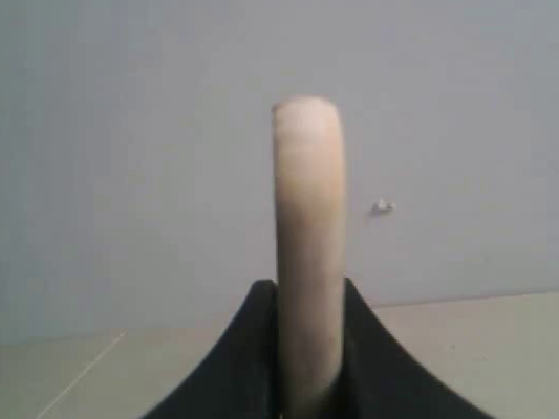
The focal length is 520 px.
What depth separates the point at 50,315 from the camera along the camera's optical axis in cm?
97.0

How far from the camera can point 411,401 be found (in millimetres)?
72

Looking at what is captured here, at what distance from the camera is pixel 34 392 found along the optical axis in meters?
0.818

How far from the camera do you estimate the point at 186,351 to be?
72.7cm

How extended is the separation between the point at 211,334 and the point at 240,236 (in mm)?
160

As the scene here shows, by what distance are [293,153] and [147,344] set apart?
78.3cm

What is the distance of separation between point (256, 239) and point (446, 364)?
0.895 ft

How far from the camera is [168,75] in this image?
60.2 cm

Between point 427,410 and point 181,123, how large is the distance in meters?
0.589

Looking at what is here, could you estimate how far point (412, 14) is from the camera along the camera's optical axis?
44.1cm

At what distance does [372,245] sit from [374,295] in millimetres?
69

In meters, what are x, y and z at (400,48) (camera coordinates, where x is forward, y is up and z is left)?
(0.464, 0.148, -0.111)

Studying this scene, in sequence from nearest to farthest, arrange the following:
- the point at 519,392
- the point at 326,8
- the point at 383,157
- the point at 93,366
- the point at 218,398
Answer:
1. the point at 218,398
2. the point at 519,392
3. the point at 326,8
4. the point at 383,157
5. the point at 93,366

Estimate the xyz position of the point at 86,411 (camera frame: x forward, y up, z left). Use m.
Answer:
(0.700, -0.259, 0.248)

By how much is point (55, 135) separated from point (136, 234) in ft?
0.590

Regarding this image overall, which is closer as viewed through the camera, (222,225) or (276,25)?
(276,25)

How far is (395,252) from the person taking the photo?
1.899 feet

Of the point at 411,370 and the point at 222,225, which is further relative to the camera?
the point at 222,225

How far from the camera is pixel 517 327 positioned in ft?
1.638

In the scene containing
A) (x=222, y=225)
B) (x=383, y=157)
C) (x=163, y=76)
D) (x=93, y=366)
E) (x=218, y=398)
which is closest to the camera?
(x=218, y=398)

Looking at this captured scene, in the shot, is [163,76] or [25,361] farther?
[25,361]

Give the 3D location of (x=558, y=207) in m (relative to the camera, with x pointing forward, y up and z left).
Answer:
(0.476, 0.002, -0.258)

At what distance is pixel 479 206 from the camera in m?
0.510
